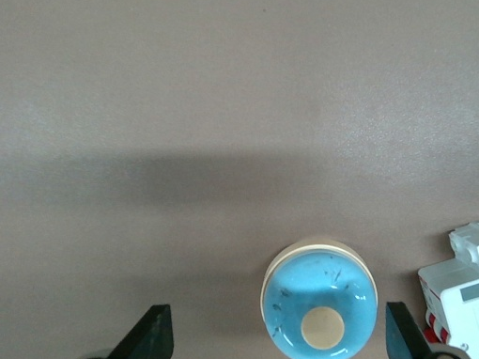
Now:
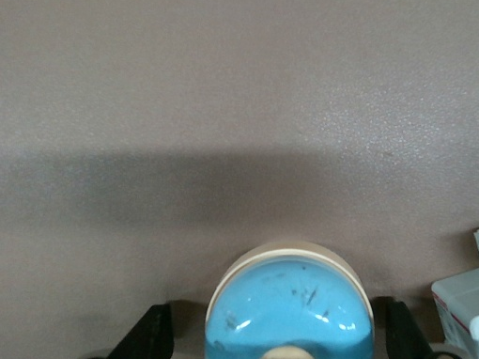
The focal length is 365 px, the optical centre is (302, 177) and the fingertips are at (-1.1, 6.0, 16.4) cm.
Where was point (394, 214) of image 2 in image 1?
[392, 220]
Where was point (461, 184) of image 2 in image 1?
[440, 199]
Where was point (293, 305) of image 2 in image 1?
[326, 281]
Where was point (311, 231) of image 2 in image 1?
[333, 232]
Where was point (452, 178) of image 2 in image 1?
[433, 195]
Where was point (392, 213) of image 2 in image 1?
[390, 220]
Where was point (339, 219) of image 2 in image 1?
[353, 223]
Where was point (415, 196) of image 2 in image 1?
[407, 207]
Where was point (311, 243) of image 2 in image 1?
[335, 241]
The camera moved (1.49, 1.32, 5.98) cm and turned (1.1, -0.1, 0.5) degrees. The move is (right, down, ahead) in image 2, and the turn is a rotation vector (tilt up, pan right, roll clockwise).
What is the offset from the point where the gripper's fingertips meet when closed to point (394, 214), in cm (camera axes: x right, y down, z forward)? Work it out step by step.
Same point in image 1: (392, 220)
Lens distortion: small, but the shift is too small to rely on once the turn is undone
Estimated depth ≈ 14.5 cm
Right of the camera = (x − centre x) × depth ÷ focal length = (394 − 302) × 14.5 ÷ 365 = 3.7 cm
Down from the camera = (y − centre y) × depth ÷ focal length = (214 − 177) × 14.5 ÷ 365 = 1.5 cm
From the fingertips = (right, down, depth) − fingertips = (3.7, 1.5, 14.5) − (-1.1, 6.0, 16.4) = (4.8, -4.5, -1.9) cm
Would the fingertips close on that exact spot? no
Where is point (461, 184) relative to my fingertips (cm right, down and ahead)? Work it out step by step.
Same point in image 1: (440, 199)
Lens distortion: small
With the camera's turn undone = (440, 199) rotated by (-1.1, 0.1, -0.5) degrees = (441, 205)
Disparity in y = 205 − 184 = 21 px
Pixels from centre = 205 − 177 = 28 px
Depth = (focal length × move down − pixels from centre × move ahead) ÷ disparity = (365 × 1.32 − 28 × 5.98) ÷ 21 = (481.8 − 167.44) ÷ 21 = 314.36 ÷ 21 = 15.0 cm
Right of the camera = (x − centre x) × depth ÷ focal length = (461 − 302) × 15.0 ÷ 365 = 6.5 cm
Down from the camera = (y − centre y) × depth ÷ focal length = (184 − 177) × 15.0 ÷ 365 = 0.3 cm
From the fingertips = (right, down, depth) − fingertips = (6.5, 0.3, 15.0) − (-1.1, 6.0, 16.4) = (7.6, -5.7, -1.4) cm
Would the fingertips close on that exact spot? no
